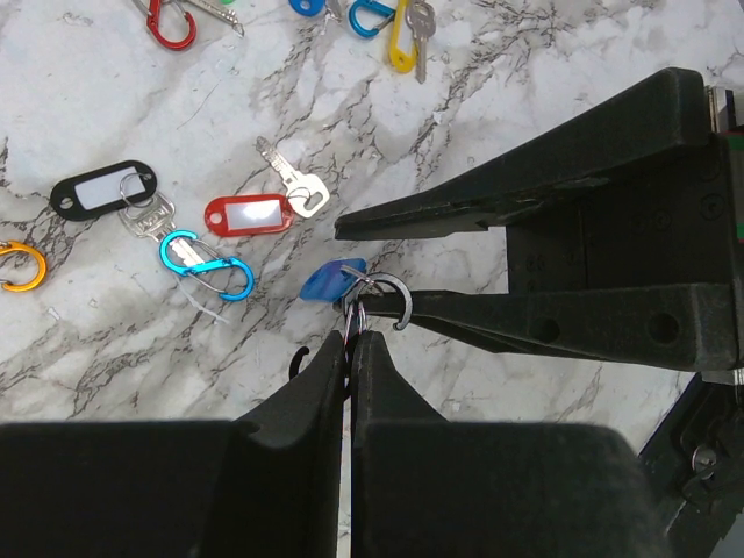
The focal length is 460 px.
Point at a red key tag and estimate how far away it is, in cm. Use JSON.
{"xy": [236, 215], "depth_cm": 25.0}
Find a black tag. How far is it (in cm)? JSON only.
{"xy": [86, 197], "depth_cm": 22.3}
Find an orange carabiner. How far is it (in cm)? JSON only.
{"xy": [12, 247], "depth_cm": 20.9}
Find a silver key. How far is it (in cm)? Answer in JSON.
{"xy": [424, 26], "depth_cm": 30.2}
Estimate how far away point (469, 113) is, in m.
0.316
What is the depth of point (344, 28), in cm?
28.2
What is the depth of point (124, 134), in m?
0.233
